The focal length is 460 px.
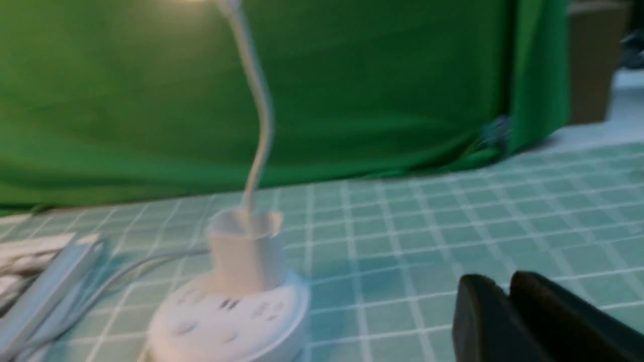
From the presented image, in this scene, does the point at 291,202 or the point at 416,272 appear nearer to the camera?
the point at 416,272

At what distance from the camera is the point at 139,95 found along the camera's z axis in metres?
0.64

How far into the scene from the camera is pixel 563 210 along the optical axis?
1.712 feet

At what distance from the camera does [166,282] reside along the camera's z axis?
1.595 feet

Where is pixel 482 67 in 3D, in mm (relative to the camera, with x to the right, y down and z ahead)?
(214, -157, 609)

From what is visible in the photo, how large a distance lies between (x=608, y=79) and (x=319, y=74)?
0.46 meters

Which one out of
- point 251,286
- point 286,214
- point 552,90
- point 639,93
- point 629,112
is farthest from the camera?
point 639,93

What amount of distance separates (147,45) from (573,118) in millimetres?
656

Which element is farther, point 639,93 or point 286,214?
point 639,93

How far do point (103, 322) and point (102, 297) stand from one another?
42mm

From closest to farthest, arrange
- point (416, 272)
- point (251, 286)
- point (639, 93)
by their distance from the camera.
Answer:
point (251, 286) < point (416, 272) < point (639, 93)

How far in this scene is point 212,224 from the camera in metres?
0.41

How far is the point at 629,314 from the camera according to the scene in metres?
0.37

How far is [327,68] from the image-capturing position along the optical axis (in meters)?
0.61

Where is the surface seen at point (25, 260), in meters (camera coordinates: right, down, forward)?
(-0.314, 0.079, 0.485)

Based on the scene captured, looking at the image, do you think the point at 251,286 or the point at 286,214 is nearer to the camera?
the point at 251,286

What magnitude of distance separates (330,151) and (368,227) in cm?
15.8

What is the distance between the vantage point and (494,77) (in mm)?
616

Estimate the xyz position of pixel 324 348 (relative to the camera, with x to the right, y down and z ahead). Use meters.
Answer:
(0.002, 0.135, 0.379)

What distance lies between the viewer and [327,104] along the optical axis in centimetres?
63.0

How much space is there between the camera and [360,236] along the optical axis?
52.3cm

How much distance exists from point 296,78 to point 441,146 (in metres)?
0.23

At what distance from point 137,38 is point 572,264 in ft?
1.89
